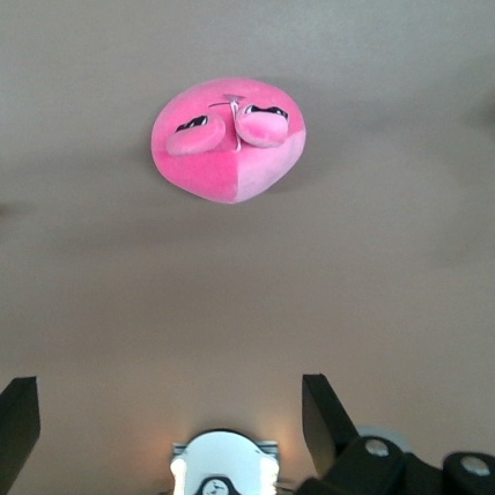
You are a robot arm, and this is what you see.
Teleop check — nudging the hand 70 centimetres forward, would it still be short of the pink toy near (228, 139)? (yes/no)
no
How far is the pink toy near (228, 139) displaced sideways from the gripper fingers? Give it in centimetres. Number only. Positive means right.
4.2
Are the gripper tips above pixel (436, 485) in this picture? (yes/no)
yes
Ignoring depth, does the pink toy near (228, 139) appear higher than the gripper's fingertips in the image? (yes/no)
yes
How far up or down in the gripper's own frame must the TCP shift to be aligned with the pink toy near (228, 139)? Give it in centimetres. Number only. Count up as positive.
10.7
